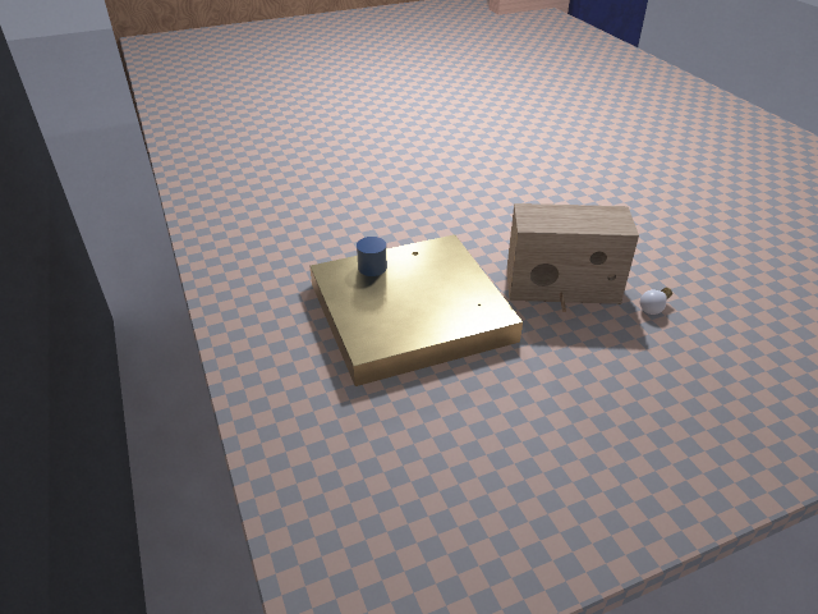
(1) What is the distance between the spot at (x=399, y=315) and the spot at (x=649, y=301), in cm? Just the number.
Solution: 30.8
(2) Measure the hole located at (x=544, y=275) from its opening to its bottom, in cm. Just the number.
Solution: 2.3
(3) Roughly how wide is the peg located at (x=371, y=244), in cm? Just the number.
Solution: 3.8
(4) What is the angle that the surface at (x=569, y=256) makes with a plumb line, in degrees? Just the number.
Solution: 0
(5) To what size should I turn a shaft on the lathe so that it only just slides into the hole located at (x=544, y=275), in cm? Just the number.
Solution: 3.5
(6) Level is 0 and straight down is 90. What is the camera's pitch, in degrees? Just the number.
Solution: 40
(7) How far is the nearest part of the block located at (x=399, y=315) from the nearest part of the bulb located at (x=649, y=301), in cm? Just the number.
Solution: 16.5
